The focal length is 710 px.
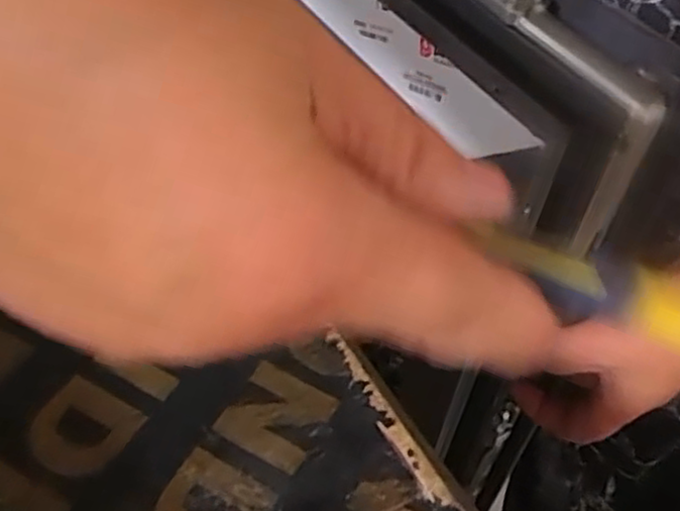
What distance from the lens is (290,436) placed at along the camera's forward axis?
0.241 m

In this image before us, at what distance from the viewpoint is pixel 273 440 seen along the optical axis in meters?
0.239

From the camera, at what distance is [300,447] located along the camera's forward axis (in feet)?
0.780

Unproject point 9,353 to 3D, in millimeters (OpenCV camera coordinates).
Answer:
(-121, 36, 261)

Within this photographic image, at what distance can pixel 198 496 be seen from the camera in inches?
8.96

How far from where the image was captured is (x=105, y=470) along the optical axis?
23.1cm

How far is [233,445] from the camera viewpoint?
0.239 metres

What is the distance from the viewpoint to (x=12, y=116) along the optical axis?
0.319 ft

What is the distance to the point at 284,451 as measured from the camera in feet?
0.776

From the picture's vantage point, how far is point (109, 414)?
244 millimetres
